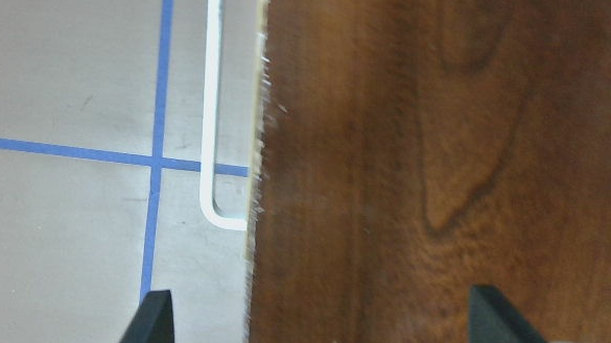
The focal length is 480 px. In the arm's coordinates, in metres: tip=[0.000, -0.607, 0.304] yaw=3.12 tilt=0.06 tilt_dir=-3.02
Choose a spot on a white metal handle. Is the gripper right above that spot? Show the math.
White metal handle: pixel (210, 113)
Spot straight below the gripper: (293, 212)
Offset right in the picture ≈ -0.063 m
Offset up in the picture ≈ 0.038 m
Picture right, in the arm's axes = (cos(yaw), sin(yaw)) = (cos(3.12), sin(3.12)) = (-1.000, 0.022)
Picture up, in the arm's axes = (-sin(yaw), cos(yaw)) = (-0.022, -1.000)
Move = offset right × picture right + offset up × picture up = -0.063 × (-1.000, 0.022) + 0.038 × (-0.022, -1.000) = (0.062, -0.039) m
Target = tip + move = (0.000, -0.607) + (0.062, -0.039) = (0.062, -0.646) m
Length of the move = √(0.062² + (-0.039)²) = 0.073 m
Lined up (within 0.02 m)? 0.073 ≥ 0.02, so no
